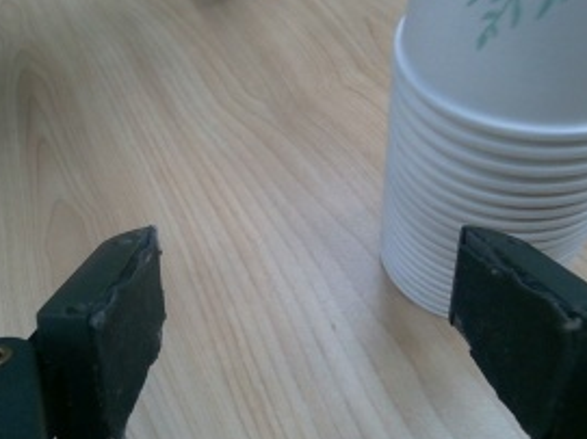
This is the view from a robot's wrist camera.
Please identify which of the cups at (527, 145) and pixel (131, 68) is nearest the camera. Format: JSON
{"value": "cups at (527, 145)"}
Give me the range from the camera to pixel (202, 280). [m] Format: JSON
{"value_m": 0.213}
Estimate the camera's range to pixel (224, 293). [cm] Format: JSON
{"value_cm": 20.7}
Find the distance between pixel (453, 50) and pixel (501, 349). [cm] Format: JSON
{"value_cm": 6.5}
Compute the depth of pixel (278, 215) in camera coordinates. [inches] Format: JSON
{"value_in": 9.1}
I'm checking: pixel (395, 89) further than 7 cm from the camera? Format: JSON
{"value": true}
